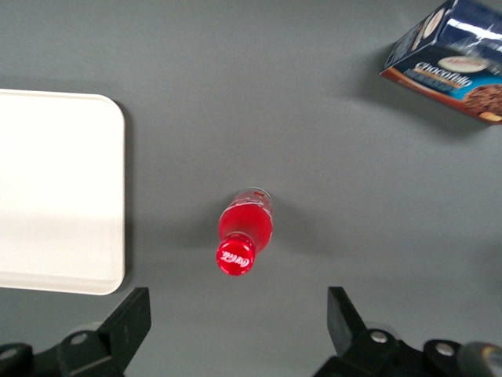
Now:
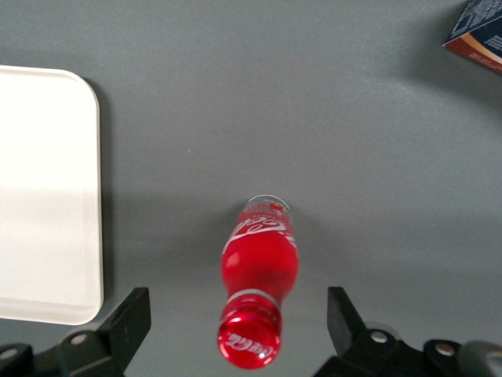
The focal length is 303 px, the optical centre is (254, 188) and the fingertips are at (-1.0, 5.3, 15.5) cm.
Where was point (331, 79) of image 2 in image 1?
[299, 99]
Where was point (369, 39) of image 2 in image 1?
[325, 69]
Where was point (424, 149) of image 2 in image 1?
[372, 150]
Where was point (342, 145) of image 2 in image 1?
[309, 148]
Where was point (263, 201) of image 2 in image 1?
[250, 190]
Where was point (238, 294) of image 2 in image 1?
[229, 234]
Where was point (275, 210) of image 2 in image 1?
[258, 196]
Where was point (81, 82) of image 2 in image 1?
[111, 103]
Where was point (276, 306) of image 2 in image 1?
[254, 244]
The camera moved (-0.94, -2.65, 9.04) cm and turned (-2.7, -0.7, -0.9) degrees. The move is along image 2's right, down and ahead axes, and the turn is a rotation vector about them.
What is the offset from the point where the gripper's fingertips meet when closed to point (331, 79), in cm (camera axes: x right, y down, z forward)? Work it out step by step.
Same point in image 1: (299, 99)
Lens distortion: small
With the camera's turn undone = (299, 99) rotated by (2.7, 0.7, 0.9) degrees = (305, 84)
Shift in x = 305 - 331 = -26 px
Pixels from centre = 305 - 254 = 51 px
Depth = (focal length · move right - pixels from centre · move ahead) / shift = (303 · (-0.94) - 51 · 9.04) / (-26) = (-284.82 - 461.04) / (-26) = -745.86 / (-26) = 28.7 cm
Right of the camera = (x - centre x) · depth / focal length = (331 - 254) · 28.7 / 303 = 7.3 cm
Down from the camera = (y - centre y) · depth / focal length = (79 - 188) · 28.7 / 303 = -10.3 cm
Offset = (right, down, depth) - fingertips = (7.3, -10.3, 28.7) - (-1.0, 5.3, 15.5) = (8.3, -15.6, 13.2) cm
Between the fingers? no
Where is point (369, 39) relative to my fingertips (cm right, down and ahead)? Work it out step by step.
Same point in image 1: (325, 69)
Lens distortion: small
With the camera's turn undone = (325, 69) rotated by (2.7, 0.7, 0.9) degrees = (332, 53)
Shift in x = 332 - 369 = -37 px
Pixels from centre = 332 - 254 = 78 px
Depth = (focal length · move right - pixels from centre · move ahead) / shift = (303 · (-0.94) - 78 · 9.04) / (-37) = (-284.82 - 705.12) / (-37) = -989.94 / (-37) = 26.8 cm
Right of the camera = (x - centre x) · depth / focal length = (369 - 254) · 26.8 / 303 = 10.2 cm
Down from the camera = (y - centre y) · depth / focal length = (39 - 188) · 26.8 / 303 = -13.2 cm
Offset = (right, down, depth) - fingertips = (10.2, -13.2, 26.8) - (-1.0, 5.3, 15.5) = (11.2, -18.5, 11.3) cm
Between the fingers? no
